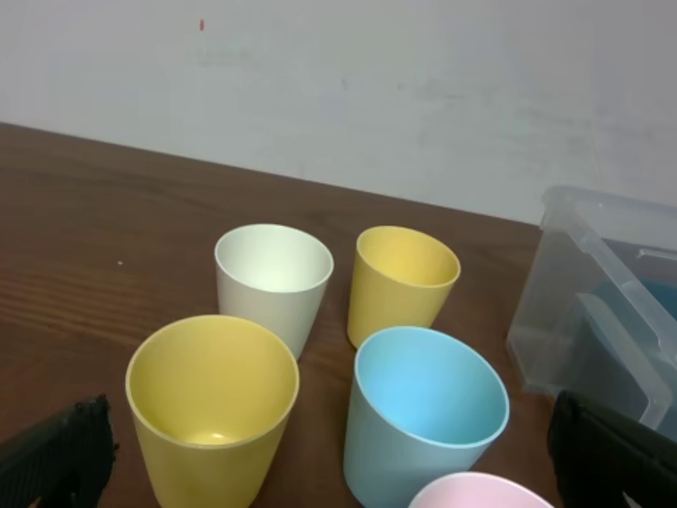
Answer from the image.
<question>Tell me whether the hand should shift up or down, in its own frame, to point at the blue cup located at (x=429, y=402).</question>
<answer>For pointing at the blue cup located at (x=429, y=402), the required vertical shift in the gripper's own frame is down.</answer>
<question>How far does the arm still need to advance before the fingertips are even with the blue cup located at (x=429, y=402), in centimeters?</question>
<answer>Still 13.4 cm.</answer>
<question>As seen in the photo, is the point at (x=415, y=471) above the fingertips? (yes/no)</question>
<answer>No.</answer>
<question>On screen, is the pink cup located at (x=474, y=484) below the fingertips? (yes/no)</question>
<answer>Yes.</answer>
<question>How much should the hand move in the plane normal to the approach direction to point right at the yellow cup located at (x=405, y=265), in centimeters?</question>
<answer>It's 6.6 cm to the right and 9.3 cm down in the gripper's frame.</answer>
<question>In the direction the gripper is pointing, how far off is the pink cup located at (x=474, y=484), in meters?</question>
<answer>0.066 m from the fingertips.</answer>
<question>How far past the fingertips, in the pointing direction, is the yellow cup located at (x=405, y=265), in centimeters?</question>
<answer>24.8 cm.</answer>
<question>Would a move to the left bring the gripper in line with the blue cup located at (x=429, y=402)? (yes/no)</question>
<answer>no</answer>
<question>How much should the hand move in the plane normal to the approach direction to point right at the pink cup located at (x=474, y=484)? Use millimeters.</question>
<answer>The sideways and vertical offset from the gripper's axis to the pink cup located at (x=474, y=484) is 69 mm to the right and 108 mm down.</answer>
